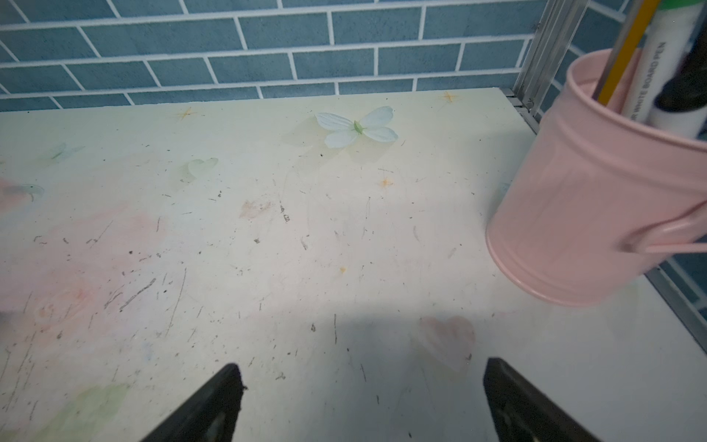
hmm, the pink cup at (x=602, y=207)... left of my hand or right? right
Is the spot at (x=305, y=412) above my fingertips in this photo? no
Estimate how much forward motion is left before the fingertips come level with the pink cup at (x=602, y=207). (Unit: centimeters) 4.9
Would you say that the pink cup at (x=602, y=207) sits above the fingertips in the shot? yes
